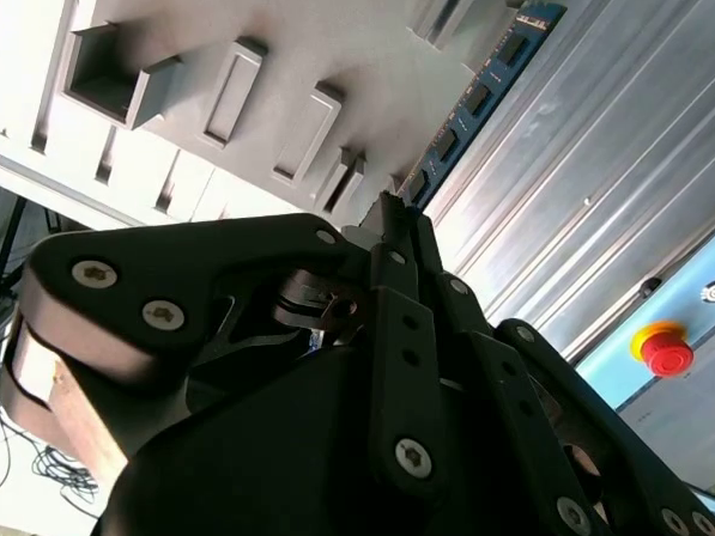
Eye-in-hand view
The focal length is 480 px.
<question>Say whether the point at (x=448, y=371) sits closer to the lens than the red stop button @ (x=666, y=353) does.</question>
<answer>Yes.</answer>
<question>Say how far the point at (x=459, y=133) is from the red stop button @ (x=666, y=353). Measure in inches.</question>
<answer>Approximately 9.4 in.</answer>
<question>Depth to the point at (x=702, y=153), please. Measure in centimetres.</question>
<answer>Approximately 28.4 cm.</answer>
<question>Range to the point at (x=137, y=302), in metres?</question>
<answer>Approximately 0.076 m.</answer>
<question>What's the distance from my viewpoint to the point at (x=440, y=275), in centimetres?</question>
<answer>Approximately 13.1 cm.</answer>
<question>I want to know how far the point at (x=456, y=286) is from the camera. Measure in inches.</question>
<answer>Approximately 5.1 in.</answer>
